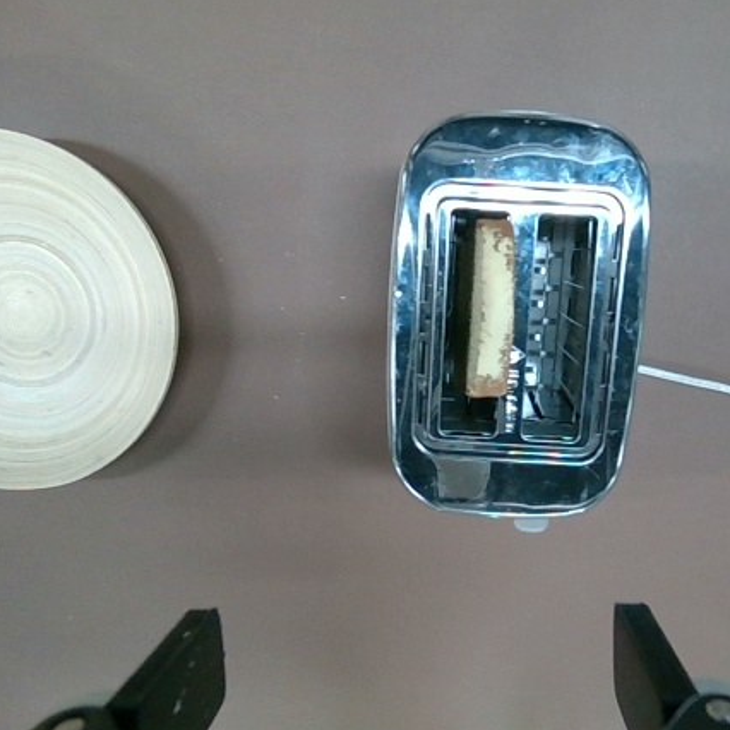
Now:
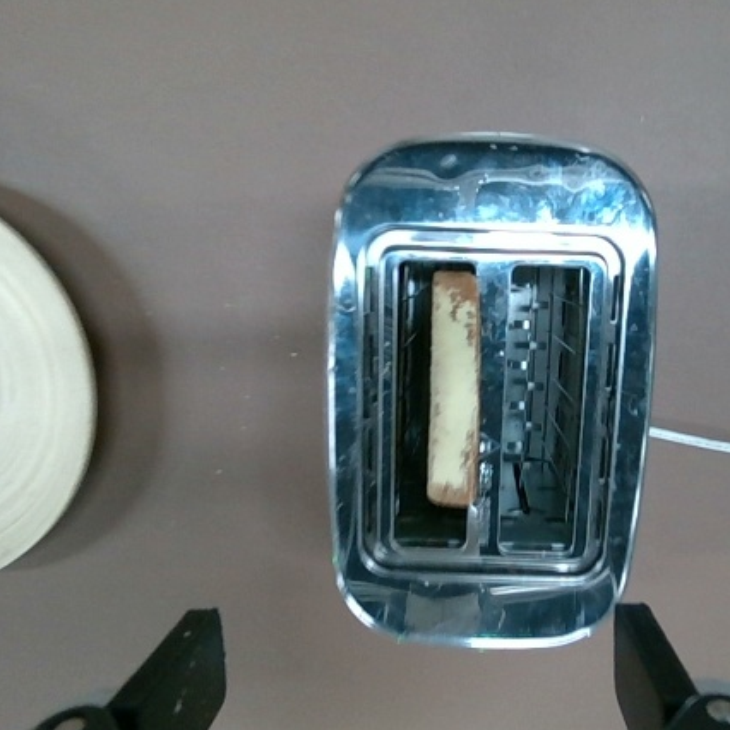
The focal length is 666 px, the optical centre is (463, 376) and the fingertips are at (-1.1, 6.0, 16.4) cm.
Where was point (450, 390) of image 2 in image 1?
[493, 303]
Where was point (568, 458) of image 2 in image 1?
[575, 373]
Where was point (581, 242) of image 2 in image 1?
[592, 197]
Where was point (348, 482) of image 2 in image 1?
[405, 381]
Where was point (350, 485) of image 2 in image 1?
[407, 384]
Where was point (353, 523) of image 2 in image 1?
[408, 414]
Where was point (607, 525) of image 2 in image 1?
[606, 420]
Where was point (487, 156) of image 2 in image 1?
[522, 129]
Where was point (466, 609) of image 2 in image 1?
[495, 484]
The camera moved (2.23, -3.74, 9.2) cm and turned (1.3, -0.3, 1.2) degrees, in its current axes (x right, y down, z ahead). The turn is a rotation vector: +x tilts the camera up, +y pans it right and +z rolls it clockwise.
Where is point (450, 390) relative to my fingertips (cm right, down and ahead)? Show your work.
Same point in image 1: (493, 303)
Lens distortion: small
Without the rotation = (493, 303) rotated by (-1.3, 0.3, -1.2) degrees = (495, 318)
Disparity in y = 318 − 390 = -72 px
Pixels from centre = 318 − 376 = -58 px
Depth = (focal length × move down − pixels from centre × move ahead) ÷ disparity = (666 × (-3.74) − (-58) × 9.2) ÷ (-72) = (-2490.84 − (-533.6)) ÷ (-72) = -1957.24 ÷ (-72) = 27.2 cm
Right of the camera = (x − centre x) × depth ÷ focal length = (450 − 463) × 27.2 ÷ 666 = -0.5 cm
Down from the camera = (y − centre y) × depth ÷ focal length = (390 − 376) × 27.2 ÷ 666 = 0.6 cm
From the fingertips = (right, down, depth) − fingertips = (-0.5, 0.6, 27.2) − (-1.1, 6.0, 16.4) = (0.6, -5.4, 10.8) cm
Between the fingers? no
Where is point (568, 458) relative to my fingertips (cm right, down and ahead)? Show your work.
Same point in image 1: (575, 373)
Lens distortion: small
Without the rotation = (575, 373) rotated by (-1.3, 0.3, -1.2) degrees = (579, 386)
Disparity in y = 386 − 458 = -72 px
Pixels from centre = 386 − 376 = 10 px
Depth = (focal length × move down − pixels from centre × move ahead) ÷ disparity = (666 × (-3.74) − 10 × 9.2) ÷ (-72) = (-2490.84 − 92) ÷ (-72) = -2582.84 ÷ (-72) = 35.9 cm
Right of the camera = (x − centre x) × depth ÷ focal length = (568 − 463) × 35.9 ÷ 666 = 5.7 cm
Down from the camera = (y − centre y) × depth ÷ focal length = (458 − 376) × 35.9 ÷ 666 = 4.4 cm
From the fingertips = (right, down, depth) − fingertips = (5.7, 4.4, 35.9) − (-1.1, 6.0, 16.4) = (6.8, -1.6, 19.5) cm
Between the fingers? no
